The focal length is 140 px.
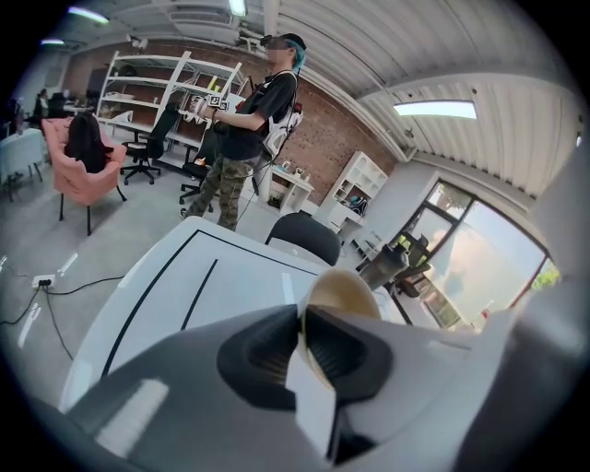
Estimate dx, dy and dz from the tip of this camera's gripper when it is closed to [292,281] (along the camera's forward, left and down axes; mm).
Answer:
(232, 23, 62)

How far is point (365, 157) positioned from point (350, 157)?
0.375 metres

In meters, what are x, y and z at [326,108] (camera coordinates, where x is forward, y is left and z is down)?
(2.155, -0.560, -2.541)

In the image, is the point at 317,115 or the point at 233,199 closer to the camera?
the point at 233,199

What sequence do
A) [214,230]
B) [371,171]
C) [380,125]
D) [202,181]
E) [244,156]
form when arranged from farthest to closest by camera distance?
[371,171], [380,125], [202,181], [244,156], [214,230]

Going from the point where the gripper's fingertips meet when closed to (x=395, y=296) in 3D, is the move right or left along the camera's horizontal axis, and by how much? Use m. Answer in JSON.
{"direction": "right", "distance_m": 1.804}

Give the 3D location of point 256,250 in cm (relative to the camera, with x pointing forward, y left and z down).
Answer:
(36.4, 11.2, 3.9)

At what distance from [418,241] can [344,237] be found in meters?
1.882

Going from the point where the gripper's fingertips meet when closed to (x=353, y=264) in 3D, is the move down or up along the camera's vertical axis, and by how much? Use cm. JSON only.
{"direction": "down", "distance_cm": 49.9}

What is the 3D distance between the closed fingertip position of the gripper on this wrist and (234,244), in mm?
284

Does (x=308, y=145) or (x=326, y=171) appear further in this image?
(x=326, y=171)

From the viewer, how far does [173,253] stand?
0.726 ft

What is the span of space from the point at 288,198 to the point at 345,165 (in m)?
1.582

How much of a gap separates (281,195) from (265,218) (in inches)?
37.48

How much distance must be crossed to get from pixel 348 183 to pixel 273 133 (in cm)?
262.4

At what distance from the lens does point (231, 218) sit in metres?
1.064

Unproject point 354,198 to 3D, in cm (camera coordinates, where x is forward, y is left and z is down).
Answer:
(285.8, -121.8, -81.6)

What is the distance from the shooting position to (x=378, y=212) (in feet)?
10.449

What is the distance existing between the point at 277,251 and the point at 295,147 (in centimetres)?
282.1

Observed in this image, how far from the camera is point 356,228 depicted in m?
3.330

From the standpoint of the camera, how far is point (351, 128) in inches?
96.12

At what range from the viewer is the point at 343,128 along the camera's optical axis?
7.971 ft

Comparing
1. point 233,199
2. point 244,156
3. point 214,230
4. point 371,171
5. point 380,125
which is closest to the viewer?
point 214,230

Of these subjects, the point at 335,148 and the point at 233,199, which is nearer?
the point at 233,199

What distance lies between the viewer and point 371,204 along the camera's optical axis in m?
3.454

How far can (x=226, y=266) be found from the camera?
0.898 ft

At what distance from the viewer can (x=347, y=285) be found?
14.2cm
